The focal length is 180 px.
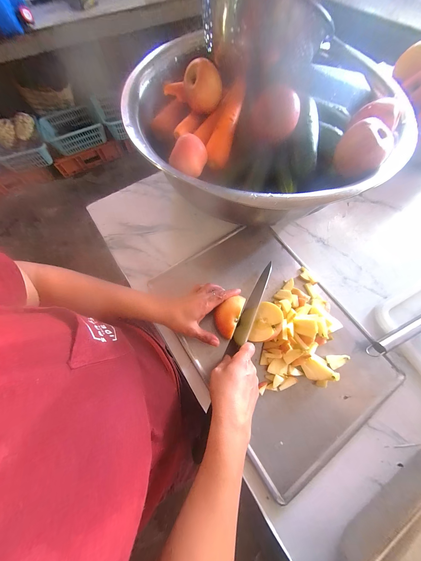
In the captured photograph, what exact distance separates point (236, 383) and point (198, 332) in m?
0.10

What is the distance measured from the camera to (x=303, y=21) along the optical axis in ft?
1.11

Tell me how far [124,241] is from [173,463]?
47.1 centimetres

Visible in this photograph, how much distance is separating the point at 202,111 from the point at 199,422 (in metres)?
0.68

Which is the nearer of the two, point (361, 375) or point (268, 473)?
point (268, 473)

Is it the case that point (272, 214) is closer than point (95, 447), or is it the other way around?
point (95, 447)

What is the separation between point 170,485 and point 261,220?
0.51 m

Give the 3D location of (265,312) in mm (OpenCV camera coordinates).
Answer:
(106, 62, 354)

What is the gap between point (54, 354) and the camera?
0.17m

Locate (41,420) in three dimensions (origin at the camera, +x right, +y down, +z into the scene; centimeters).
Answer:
(-12.9, 10.7, 14.0)

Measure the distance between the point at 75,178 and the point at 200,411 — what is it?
5.875 feet

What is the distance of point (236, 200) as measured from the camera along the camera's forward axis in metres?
0.28

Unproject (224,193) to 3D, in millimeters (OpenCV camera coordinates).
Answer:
(21, -133, 281)

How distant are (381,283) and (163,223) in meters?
0.53

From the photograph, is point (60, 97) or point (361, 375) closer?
point (361, 375)

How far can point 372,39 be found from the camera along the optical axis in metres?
0.84

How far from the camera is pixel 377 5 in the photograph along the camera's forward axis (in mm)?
890

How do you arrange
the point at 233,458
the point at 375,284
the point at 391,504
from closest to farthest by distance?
the point at 233,458 → the point at 391,504 → the point at 375,284

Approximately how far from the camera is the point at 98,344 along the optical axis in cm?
22.3

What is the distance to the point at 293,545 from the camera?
27.4 centimetres

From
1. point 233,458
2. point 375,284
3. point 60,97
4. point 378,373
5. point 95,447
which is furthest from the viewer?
point 60,97

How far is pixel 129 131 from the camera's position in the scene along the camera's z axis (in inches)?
12.25

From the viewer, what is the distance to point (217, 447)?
0.22 m
